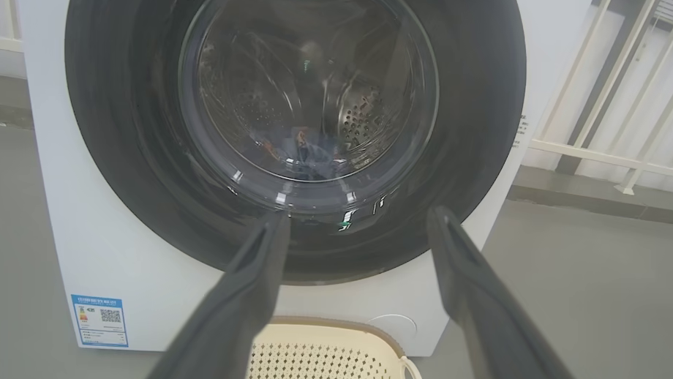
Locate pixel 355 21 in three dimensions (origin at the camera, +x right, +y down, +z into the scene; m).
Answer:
(0.021, -0.188, 0.393)

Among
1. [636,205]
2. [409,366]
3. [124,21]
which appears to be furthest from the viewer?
[636,205]

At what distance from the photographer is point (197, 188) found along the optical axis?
17.31 inches

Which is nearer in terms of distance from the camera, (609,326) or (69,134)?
(69,134)

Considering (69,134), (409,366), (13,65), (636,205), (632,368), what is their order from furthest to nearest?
(636,205), (13,65), (632,368), (409,366), (69,134)

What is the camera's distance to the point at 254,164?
0.487 metres

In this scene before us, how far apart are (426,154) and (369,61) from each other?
0.137 m

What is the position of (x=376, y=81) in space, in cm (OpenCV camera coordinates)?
(5.0, -13.4, 43.8)

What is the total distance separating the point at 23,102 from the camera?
1.160m

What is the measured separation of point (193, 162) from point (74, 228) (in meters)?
0.183

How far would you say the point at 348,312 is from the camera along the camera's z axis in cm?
58.7

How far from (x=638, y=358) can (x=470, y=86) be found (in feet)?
2.859

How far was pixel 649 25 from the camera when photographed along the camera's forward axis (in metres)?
1.354

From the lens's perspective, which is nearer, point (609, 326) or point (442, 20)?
point (442, 20)

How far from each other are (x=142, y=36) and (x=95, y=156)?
139mm

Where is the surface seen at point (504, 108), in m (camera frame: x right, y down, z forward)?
(0.194, -0.093, 0.393)

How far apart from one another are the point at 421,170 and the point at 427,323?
312 millimetres

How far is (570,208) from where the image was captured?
1.510 m

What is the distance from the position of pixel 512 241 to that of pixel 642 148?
1.076 m

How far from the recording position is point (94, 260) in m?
0.498

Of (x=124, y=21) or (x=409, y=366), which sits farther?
(x=409, y=366)

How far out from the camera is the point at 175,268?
514mm

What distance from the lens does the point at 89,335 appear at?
0.568 meters
